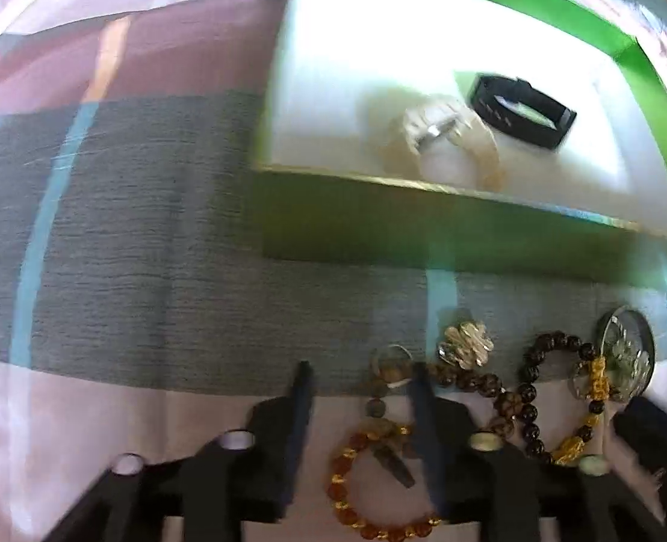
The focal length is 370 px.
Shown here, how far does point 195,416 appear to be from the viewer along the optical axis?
13.8cm

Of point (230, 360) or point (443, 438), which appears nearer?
point (443, 438)

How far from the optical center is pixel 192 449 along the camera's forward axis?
0.133 meters

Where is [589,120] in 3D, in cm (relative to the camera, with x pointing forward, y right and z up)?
(23.3, 20.7, 12.6)

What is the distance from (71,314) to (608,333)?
292 mm

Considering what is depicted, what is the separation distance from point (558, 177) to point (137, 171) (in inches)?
9.85

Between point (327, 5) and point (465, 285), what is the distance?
0.217m

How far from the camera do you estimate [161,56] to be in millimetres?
193

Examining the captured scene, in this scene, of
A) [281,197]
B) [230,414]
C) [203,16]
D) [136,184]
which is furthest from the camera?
[203,16]

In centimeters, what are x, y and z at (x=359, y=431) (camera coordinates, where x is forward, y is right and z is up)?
(14.5, 1.0, -6.7)

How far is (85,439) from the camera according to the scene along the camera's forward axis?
4.94 inches

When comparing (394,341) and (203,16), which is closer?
(394,341)

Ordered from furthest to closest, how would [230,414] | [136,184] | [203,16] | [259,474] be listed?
[203,16]
[136,184]
[230,414]
[259,474]

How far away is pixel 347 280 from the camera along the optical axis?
0.165 metres

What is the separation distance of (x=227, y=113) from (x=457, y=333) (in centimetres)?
16.2

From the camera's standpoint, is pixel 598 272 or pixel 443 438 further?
pixel 598 272

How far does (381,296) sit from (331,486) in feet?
0.283

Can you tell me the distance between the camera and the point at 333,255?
0.157 metres

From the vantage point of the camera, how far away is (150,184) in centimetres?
16.6

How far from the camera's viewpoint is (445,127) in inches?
6.50

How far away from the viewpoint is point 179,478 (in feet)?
0.232

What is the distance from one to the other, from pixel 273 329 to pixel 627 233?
15.5 cm

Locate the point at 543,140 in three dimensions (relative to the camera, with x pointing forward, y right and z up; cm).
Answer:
(19.1, 12.7, 8.1)
